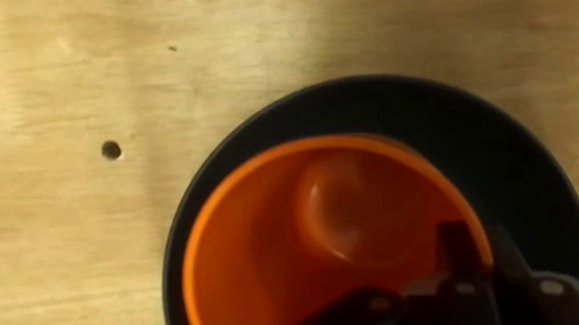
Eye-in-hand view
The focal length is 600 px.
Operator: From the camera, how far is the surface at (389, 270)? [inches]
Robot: 8.5 inches
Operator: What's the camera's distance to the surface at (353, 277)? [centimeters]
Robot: 21.9 centimeters
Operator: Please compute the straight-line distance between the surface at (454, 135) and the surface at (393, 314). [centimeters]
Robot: 12.9 centimeters
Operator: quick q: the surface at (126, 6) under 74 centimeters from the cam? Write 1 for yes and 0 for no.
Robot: 1
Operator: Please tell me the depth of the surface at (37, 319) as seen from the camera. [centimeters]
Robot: 32.0 centimeters
